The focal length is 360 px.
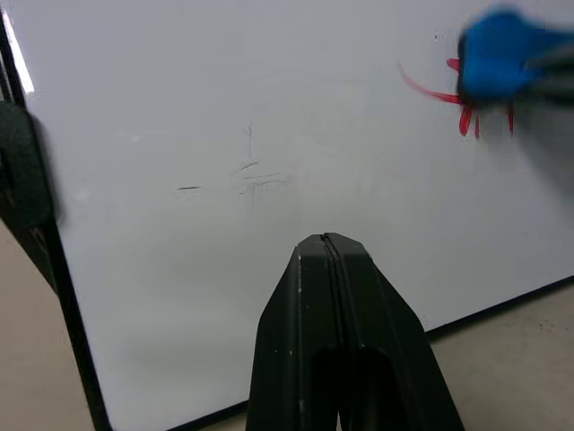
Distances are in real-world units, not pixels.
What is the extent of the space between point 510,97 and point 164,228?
157mm

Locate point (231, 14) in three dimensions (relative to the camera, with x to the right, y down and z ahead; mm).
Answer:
(-19, -70, 121)

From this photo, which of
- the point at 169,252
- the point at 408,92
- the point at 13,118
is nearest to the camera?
the point at 13,118

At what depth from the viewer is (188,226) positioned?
13.8cm

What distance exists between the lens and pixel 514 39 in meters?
0.145

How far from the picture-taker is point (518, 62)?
14.7 centimetres

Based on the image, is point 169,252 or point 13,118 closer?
point 13,118

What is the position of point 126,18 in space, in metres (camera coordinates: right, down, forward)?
(-0.054, -0.067, 0.118)

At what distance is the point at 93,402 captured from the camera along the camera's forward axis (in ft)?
0.425

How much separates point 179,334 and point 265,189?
68 mm

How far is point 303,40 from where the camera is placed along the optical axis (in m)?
0.145

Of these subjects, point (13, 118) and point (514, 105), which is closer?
point (13, 118)

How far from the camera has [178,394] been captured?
0.148 metres

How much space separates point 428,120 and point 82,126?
150 millimetres

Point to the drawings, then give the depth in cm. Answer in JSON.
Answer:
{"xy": [466, 108], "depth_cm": 16.5}

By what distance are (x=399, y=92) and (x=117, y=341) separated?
0.528ft

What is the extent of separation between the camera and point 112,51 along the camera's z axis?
119 millimetres

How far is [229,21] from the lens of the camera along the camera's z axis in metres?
0.125
